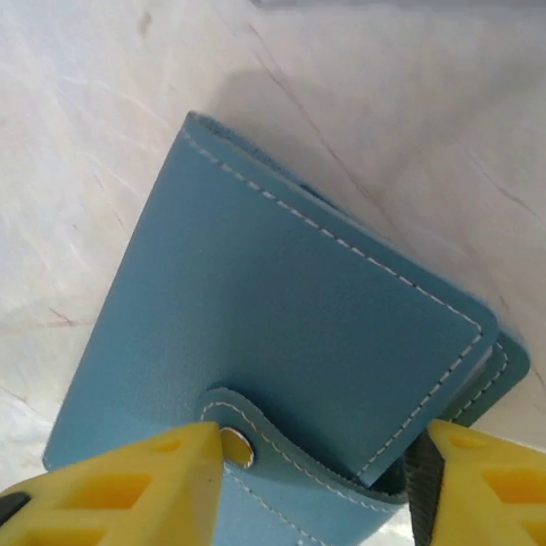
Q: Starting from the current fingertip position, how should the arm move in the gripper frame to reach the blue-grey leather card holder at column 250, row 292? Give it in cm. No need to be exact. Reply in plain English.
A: In the end effector's own frame, reaching the blue-grey leather card holder takes a move of 1 centimeter left, 3 centimeters up and 1 centimeter forward.
